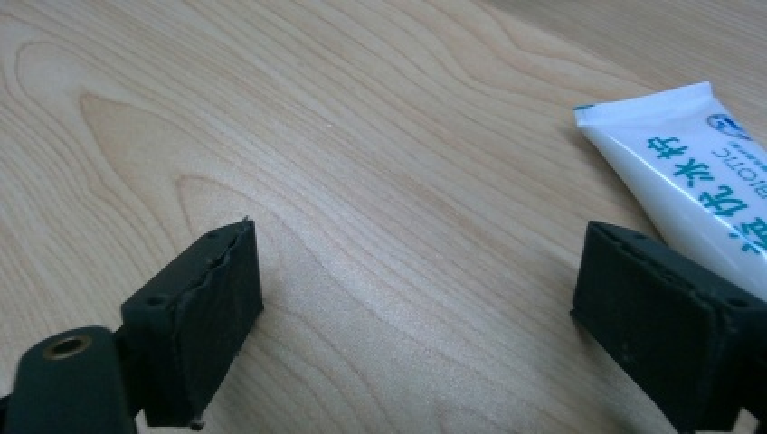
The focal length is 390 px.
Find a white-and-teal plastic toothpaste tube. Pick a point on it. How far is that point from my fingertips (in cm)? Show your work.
Where the fingertips would meet: pixel (413, 239), depth ≈ 11.2 cm
White-and-teal plastic toothpaste tube: pixel (686, 158), depth ≈ 10.3 cm
Forward = object depth - fingertip depth = 10.3 - 11.2 = -0.9 cm
Right of the fingertips ≈ 7.1 cm
Down from the fingertips ≈ -2.2 cm
Straight-line distance = sqrt(forward^2 + right^2 + down^2) = sqrt((-0.9)^2 + 7.1^2 + (-2.2)^2) = 7.5 cm
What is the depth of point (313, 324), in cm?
9.8
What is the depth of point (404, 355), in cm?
9.4
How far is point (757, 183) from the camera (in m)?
0.095
